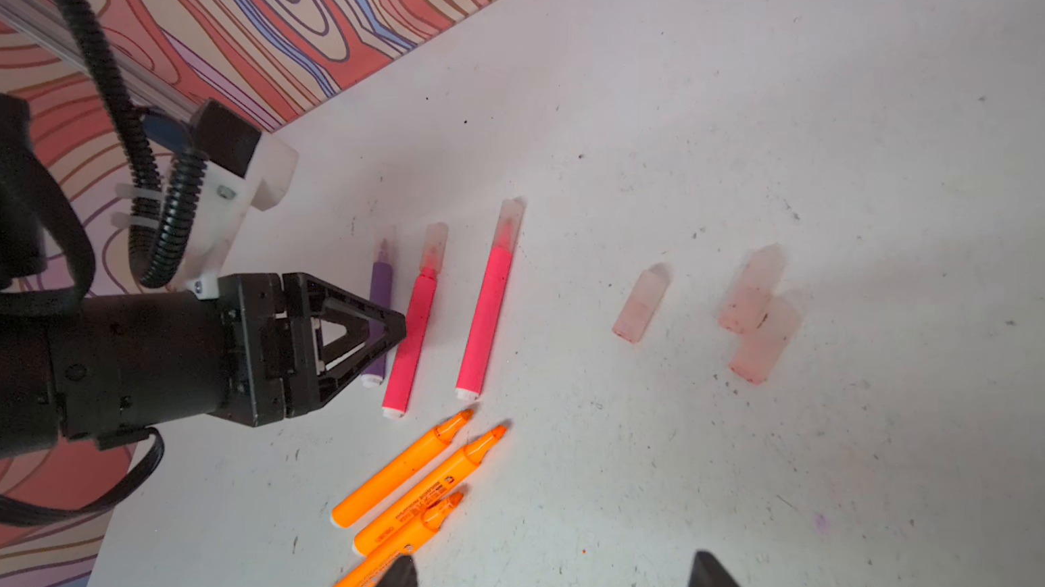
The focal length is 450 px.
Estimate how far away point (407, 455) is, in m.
0.287
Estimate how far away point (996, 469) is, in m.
0.162
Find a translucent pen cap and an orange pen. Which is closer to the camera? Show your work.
Translucent pen cap: pixel (433, 246), depth ≈ 35.9 cm
Orange pen: pixel (416, 457), depth ≈ 28.5 cm
Depths: 28.5 < 35.9
Closer: orange pen
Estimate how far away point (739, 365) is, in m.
0.213
